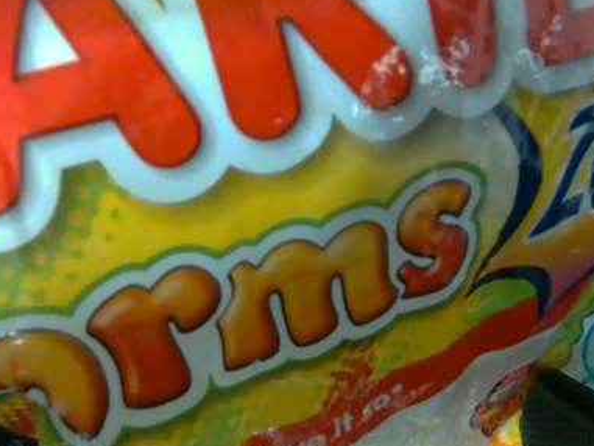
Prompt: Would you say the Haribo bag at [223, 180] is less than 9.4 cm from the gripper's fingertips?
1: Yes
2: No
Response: 1

